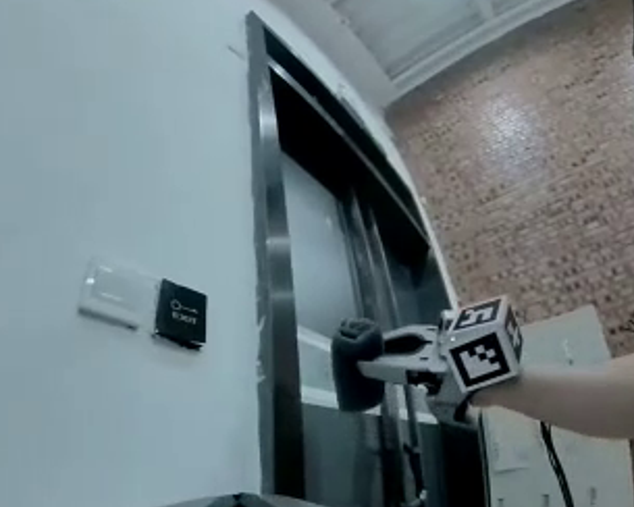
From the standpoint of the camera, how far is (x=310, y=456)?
0.729m

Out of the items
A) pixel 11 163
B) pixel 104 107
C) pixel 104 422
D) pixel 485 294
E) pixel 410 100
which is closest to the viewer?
pixel 104 422

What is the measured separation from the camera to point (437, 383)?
34.0cm

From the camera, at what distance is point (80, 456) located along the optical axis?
8.30 inches

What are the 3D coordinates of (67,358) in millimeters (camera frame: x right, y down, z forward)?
(-264, 103, 253)

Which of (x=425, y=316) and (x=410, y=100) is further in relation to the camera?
(x=410, y=100)

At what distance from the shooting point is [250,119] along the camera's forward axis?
0.905m

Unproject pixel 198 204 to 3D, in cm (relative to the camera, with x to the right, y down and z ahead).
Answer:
(-21.0, -9.5, 55.1)

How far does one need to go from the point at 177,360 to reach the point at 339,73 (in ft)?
12.637

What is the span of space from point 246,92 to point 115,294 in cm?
87.6

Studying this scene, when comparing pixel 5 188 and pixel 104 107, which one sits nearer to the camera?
pixel 5 188

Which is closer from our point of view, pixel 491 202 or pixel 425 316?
pixel 425 316

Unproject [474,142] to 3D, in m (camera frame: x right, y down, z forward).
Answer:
(1.741, -1.249, 3.464)

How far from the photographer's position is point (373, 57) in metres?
3.941

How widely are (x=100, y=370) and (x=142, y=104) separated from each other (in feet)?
1.732

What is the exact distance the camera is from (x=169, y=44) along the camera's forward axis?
76.7cm

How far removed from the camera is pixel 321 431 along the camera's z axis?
0.813 m

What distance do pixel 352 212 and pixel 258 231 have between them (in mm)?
1141

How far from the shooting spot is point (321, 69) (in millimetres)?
2688

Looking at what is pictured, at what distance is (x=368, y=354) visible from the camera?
0.394 m

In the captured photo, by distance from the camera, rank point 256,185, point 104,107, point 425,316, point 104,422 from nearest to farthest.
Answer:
point 104,422 → point 104,107 → point 256,185 → point 425,316

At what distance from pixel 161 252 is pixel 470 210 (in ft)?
10.832

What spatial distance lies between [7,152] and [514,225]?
3.381 metres
